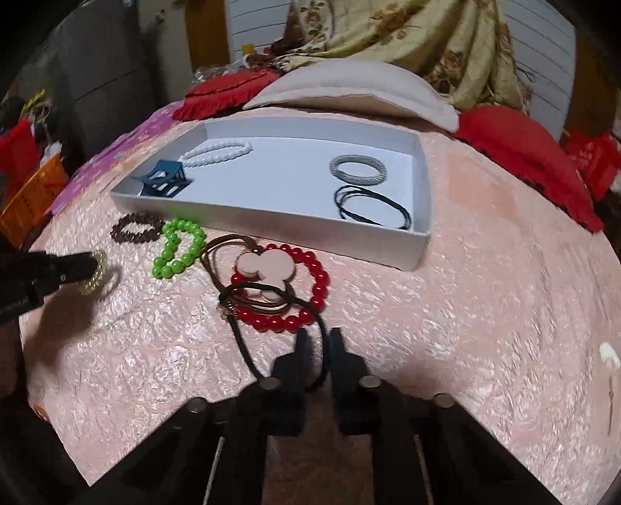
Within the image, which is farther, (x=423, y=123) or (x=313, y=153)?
(x=423, y=123)

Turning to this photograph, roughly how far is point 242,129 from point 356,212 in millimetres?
257

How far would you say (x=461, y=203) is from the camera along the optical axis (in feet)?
0.661

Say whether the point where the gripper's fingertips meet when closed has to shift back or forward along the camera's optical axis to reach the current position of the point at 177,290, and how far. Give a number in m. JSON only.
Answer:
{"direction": "forward", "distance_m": 0.021}

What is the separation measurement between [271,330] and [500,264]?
0.604ft

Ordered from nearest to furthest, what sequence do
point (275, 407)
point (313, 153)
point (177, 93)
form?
point (275, 407) < point (313, 153) < point (177, 93)

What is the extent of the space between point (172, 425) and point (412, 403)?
82mm

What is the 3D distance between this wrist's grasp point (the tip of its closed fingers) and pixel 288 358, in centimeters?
3.4

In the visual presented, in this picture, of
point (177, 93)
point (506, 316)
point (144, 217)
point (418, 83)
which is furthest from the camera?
point (177, 93)

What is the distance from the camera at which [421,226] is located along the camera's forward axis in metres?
0.154

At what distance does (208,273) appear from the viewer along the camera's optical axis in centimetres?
15.8

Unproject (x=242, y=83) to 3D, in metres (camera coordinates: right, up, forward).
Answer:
(-0.165, 0.452, 0.411)

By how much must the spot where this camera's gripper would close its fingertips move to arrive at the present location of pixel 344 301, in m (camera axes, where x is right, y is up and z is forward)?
(0.018, 0.021, 0.013)

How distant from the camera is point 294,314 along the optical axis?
0.138 m

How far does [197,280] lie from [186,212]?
6.5 cm

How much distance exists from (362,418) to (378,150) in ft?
0.974

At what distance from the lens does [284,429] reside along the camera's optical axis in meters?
0.065

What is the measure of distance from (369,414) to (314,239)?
0.116m

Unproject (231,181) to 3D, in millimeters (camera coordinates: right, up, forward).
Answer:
(-86, 101, 232)

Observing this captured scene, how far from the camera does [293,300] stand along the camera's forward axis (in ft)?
0.452

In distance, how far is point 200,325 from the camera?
13.4 centimetres

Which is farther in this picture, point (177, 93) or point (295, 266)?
point (177, 93)

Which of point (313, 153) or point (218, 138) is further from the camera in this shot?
point (218, 138)

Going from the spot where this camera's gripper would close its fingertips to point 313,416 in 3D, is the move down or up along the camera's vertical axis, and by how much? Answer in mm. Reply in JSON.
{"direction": "down", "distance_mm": 32}

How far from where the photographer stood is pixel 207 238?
181 mm

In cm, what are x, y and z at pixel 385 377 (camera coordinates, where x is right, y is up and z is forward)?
(3.8, -5.3, 11.3)

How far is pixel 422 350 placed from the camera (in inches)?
4.72
